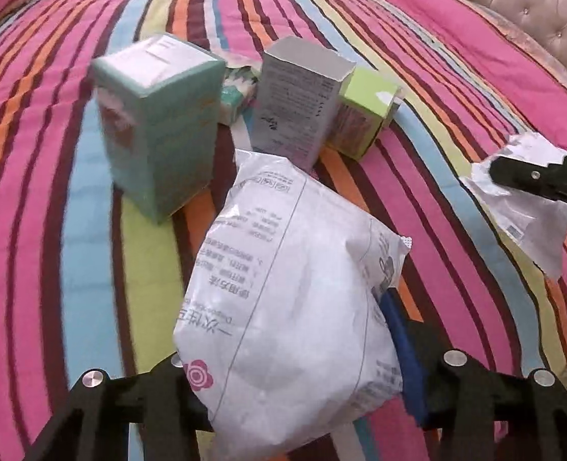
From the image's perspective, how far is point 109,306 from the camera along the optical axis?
0.135 meters

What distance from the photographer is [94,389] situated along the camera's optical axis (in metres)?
0.064

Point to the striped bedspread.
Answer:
[13, 251]

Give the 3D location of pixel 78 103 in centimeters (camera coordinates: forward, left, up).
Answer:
(20.3, 17.3, 10.2)

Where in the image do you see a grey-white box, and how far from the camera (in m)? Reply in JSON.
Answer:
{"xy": [293, 99], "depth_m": 0.166}

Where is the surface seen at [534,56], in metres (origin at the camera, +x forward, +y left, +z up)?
(0.426, -0.525, 0.376)

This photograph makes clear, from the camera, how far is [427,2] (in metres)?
0.572

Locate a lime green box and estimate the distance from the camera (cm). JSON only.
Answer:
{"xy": [367, 111], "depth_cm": 19.1}

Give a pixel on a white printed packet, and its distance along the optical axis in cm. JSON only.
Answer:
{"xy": [288, 302], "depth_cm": 8.0}

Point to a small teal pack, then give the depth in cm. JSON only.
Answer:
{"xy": [234, 91], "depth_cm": 20.9}

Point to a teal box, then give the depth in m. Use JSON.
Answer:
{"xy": [156, 134], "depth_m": 0.118}

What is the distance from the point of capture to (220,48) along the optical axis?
0.917 feet

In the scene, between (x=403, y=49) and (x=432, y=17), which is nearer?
(x=403, y=49)

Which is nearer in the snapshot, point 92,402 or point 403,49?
point 92,402

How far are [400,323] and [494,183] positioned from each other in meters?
0.136

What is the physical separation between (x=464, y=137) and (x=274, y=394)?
1.092 feet

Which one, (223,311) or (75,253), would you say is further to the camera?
(75,253)

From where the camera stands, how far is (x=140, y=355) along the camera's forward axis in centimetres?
12.6

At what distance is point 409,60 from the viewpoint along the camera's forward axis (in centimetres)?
39.0

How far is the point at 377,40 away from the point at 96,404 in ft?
1.684

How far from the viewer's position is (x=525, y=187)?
0.463 feet

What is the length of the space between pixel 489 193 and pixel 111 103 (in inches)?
8.39

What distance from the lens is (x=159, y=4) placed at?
1.083 ft
